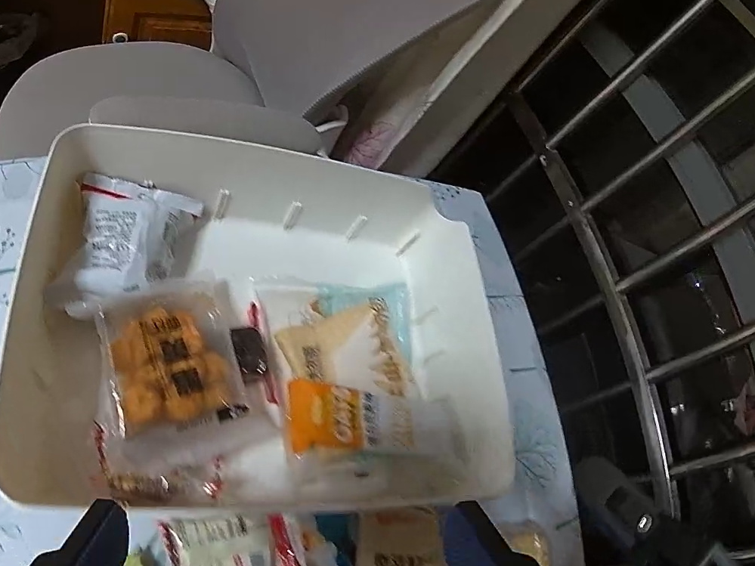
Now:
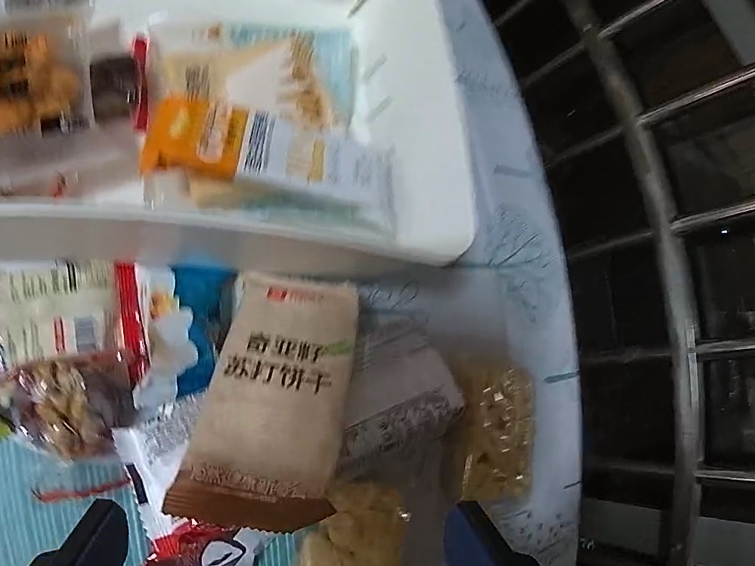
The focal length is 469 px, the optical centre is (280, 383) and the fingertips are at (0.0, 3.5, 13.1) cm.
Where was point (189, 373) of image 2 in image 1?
out of view
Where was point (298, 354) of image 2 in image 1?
[408, 565]
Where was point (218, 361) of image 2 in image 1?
out of view
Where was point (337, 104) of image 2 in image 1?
[404, 357]
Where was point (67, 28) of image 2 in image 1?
[209, 310]
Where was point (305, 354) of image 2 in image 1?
[412, 564]
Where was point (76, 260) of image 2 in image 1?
[245, 513]
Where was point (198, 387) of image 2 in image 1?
out of view
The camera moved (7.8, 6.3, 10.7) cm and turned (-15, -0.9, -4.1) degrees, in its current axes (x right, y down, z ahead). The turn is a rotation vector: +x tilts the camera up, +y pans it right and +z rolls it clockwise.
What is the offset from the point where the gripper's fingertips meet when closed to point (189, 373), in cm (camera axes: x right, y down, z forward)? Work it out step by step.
In image 1: out of view, so can't triangulate
Estimated depth: about 21.2 cm
Right of the camera = (x - centre x) * depth / focal length = (189 - 280) * 21.2 / 469 = -4.1 cm
Down from the camera = (y - centre y) * depth / focal length = (373 - 383) * 21.2 / 469 = -0.5 cm
Offset = (right, down, depth) - fingertips = (-4.1, -0.5, 21.2) - (0.0, 3.5, 13.1) = (-4.1, -4.0, 8.1) cm
Between the fingers? no
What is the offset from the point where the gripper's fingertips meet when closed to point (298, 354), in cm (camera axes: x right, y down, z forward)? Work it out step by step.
In image 1: (408, 565)
Lens distortion: too large to triangulate
Estimated depth: about 20.7 cm
Right of the camera = (x - centre x) * depth / focal length = (298 - 280) * 20.7 / 469 = 0.8 cm
Down from the camera = (y - centre y) * depth / focal length = (354 - 383) * 20.7 / 469 = -1.3 cm
Offset = (right, down, depth) - fingertips = (0.8, -1.3, 20.7) - (0.0, 3.5, 13.1) = (0.8, -4.8, 7.6) cm
Between the fingers? no
